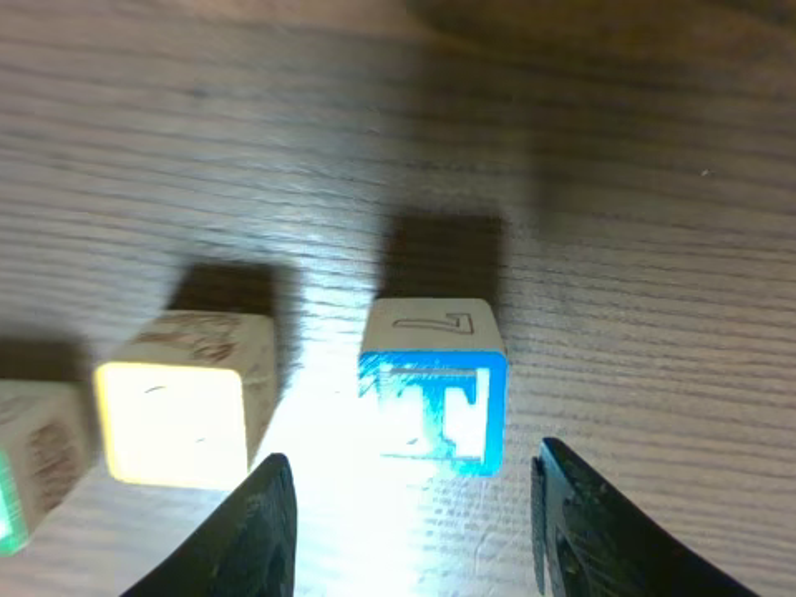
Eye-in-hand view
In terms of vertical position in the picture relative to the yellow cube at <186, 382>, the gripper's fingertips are further down.
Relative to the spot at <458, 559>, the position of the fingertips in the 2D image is higher.
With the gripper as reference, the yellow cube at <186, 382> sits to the left.
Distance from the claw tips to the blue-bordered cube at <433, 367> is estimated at 1 inch.
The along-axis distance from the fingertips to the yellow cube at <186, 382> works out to 1 inch.
